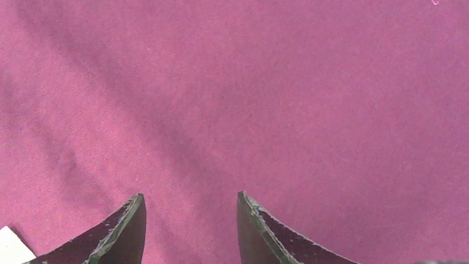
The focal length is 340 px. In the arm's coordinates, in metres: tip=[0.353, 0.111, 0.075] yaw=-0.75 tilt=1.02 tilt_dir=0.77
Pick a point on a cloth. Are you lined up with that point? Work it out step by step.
Cloth: at (320, 91)
Where the gripper would land if lowered straight down: (183, 204)
Offset right in the image ≈ 0.091 m
Offset up in the image ≈ 0.074 m
Image right, in the arm's axes = (cos(yaw), sin(yaw)) = (cos(-0.75), sin(-0.75)) = (0.732, -0.682)
Image up, in the arm's axes = (-sin(yaw), cos(yaw)) = (0.682, 0.732)
Move = offset right · image right + offset up · image up = 0.091 · (0.732, -0.682) + 0.074 · (0.682, 0.732) = (0.117, -0.008) m
New position = tip + move = (0.353, 0.111) + (0.117, -0.008) = (0.470, 0.103) m
Distance to move = √(0.117² + (-0.008)²) = 0.117 m
Lined up (within 0.02 m)? 0.117 ≥ 0.02, so no
